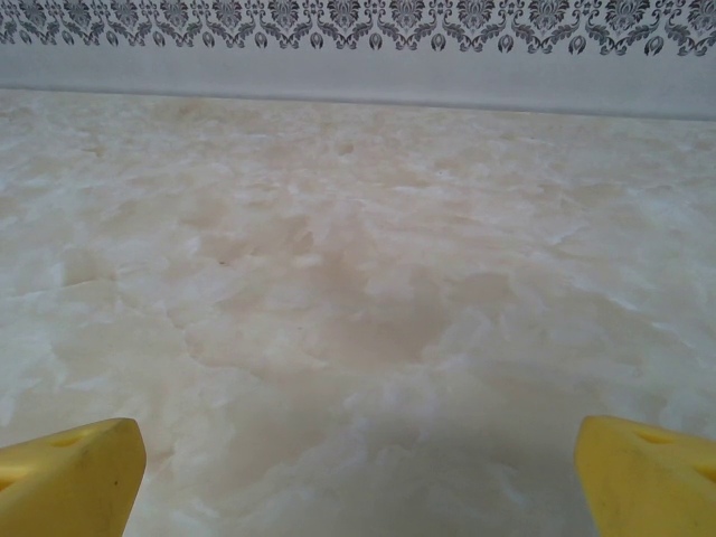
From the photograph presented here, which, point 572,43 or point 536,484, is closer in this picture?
point 536,484

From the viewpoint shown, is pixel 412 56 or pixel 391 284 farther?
pixel 412 56

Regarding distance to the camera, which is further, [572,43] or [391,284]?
[572,43]

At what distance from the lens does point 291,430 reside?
19.1 centimetres

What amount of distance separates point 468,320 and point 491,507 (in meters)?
0.089

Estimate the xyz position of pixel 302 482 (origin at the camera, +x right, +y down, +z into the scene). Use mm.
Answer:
(-22, 84, 175)

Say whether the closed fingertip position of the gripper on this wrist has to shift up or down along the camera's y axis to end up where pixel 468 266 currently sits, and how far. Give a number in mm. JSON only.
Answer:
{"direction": "up", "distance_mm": 39}

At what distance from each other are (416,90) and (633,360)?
0.323 metres

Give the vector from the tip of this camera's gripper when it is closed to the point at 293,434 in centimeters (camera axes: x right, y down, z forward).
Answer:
(-2.8, 3.4, 9.6)

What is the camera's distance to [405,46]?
40.4 cm

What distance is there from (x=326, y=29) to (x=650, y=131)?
29.7 centimetres

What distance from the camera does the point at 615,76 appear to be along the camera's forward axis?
14.69 inches

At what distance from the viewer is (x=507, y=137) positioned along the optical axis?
1.164 feet

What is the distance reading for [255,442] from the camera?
0.188 metres

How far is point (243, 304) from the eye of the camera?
244 mm

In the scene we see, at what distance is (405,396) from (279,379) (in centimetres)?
6.0

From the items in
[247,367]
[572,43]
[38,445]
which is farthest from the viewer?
[572,43]

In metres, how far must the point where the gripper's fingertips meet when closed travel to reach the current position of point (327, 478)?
0.096

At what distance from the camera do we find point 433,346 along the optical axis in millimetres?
216

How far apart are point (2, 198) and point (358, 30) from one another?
33.2 centimetres

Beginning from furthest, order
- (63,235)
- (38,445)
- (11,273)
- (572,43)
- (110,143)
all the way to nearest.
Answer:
(110,143), (572,43), (63,235), (11,273), (38,445)

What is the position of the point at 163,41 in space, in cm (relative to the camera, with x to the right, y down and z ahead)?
(-20.7, -24.7, 46.5)

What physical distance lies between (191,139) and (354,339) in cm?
26.8

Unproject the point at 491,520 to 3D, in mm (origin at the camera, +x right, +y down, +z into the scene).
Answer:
(49, 91, 161)

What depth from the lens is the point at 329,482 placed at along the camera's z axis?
175mm

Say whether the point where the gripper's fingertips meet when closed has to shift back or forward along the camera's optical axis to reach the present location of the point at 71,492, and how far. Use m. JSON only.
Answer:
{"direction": "back", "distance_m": 0.022}

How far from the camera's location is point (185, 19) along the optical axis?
1.452ft
